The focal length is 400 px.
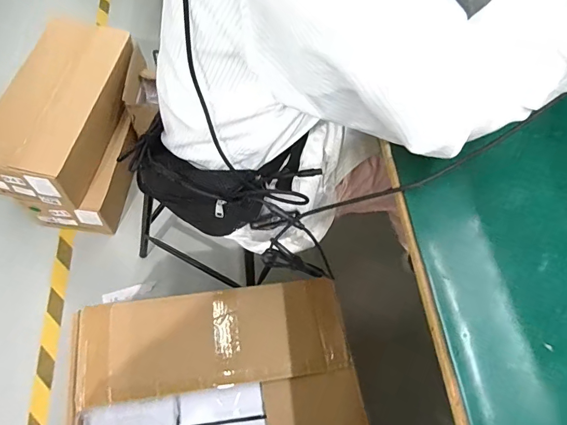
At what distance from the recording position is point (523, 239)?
0.452 meters

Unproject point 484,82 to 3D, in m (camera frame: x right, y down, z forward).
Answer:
(0.185, -0.121, 0.388)

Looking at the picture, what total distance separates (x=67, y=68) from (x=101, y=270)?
538 millimetres

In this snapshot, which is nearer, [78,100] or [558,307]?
[558,307]

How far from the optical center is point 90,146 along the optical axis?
993 mm

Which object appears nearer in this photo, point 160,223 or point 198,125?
point 198,125

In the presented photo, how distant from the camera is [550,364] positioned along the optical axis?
0.386 meters

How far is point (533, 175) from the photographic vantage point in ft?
1.608

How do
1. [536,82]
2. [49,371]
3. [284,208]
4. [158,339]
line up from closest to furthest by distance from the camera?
[536,82], [284,208], [158,339], [49,371]

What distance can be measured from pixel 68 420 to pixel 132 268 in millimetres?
477

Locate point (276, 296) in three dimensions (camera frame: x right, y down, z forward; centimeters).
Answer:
(-1.6, 16.8, 80.7)

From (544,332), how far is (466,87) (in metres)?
0.244

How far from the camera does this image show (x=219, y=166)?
0.563 metres

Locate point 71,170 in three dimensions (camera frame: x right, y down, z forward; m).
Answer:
(-0.508, -0.100, 0.934)

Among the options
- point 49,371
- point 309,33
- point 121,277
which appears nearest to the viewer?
point 309,33

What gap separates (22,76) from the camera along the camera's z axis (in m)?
0.960

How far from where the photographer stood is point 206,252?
3.815ft

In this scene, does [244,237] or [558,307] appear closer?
[558,307]

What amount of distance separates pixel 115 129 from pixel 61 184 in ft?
0.857

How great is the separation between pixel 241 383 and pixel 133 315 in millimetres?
238

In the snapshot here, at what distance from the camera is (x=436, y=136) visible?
0.409 meters

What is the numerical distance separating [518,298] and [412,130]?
19.7 centimetres

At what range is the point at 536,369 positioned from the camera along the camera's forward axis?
0.382 metres
